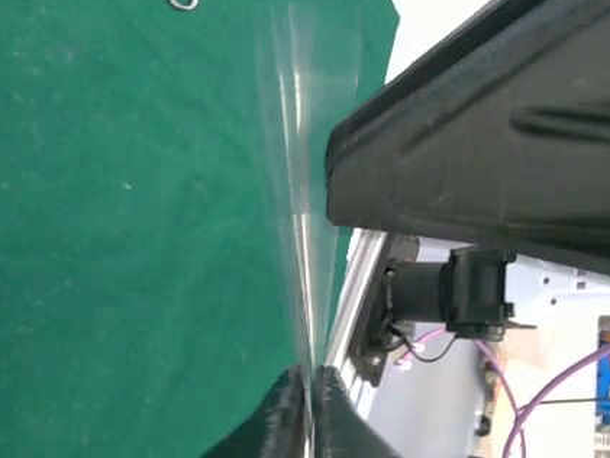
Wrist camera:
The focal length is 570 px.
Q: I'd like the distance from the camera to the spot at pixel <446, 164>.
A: around 96 millimetres
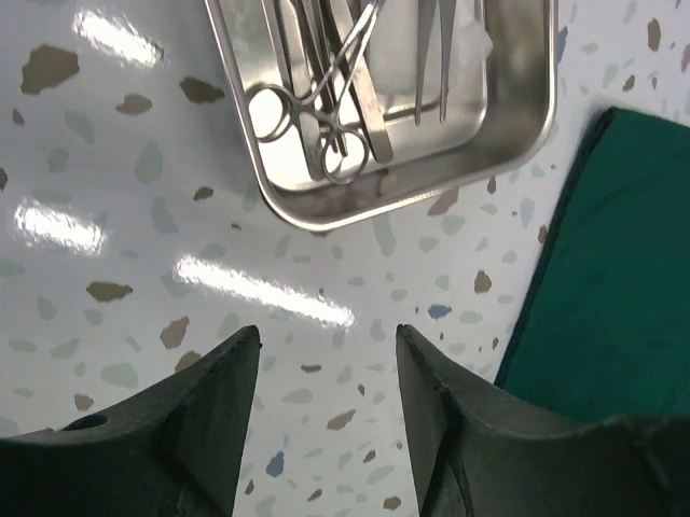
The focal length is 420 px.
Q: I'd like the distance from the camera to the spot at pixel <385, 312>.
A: around 274 millimetres
